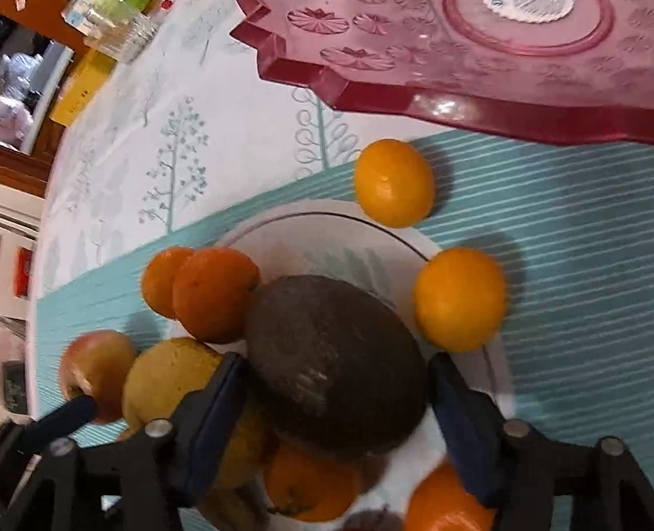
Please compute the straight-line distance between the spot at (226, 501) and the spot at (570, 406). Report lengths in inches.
A string stretched from the spot at (226, 501) to the spot at (570, 406) would measure 6 inches.
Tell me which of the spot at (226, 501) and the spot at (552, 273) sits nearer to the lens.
Depth-wise, of the spot at (226, 501) and the spot at (552, 273), the nearer is the spot at (552, 273).
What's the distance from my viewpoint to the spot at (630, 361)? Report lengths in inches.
From the lens, the spot at (630, 361) is about 3 inches away.
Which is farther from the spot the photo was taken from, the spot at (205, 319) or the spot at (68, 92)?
Between the spot at (205, 319) and the spot at (68, 92), the one lying at greater depth is the spot at (68, 92).
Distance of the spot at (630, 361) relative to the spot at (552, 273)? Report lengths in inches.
The spot at (630, 361) lies at a distance from the spot at (552, 273) of about 2 inches.
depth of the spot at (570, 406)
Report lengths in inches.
The distance from the camera to the spot at (570, 406) is 4 inches.
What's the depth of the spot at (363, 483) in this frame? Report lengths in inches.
The distance from the camera to the spot at (363, 483) is 5 inches.
